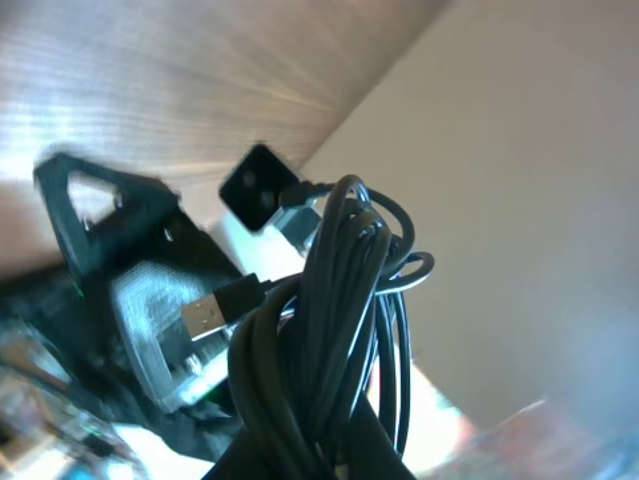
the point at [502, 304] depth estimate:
81.5 cm
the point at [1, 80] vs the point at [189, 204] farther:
The point at [189, 204]
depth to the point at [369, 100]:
79.5 cm
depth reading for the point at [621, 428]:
80.4 cm
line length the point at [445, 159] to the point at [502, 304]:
29.4 cm
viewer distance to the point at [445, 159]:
78.3 cm
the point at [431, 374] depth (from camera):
89.4 cm
